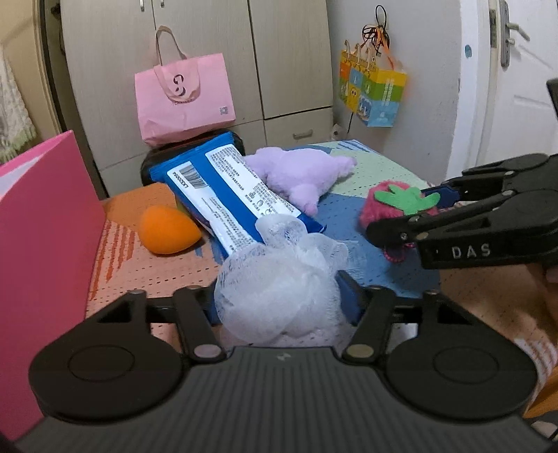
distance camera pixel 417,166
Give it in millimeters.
758
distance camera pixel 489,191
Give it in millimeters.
147
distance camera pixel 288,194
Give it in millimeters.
215
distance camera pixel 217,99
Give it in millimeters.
769
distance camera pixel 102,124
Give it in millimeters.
745
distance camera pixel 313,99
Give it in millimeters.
1066
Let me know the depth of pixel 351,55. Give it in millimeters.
737
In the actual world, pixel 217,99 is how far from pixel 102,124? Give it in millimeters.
453
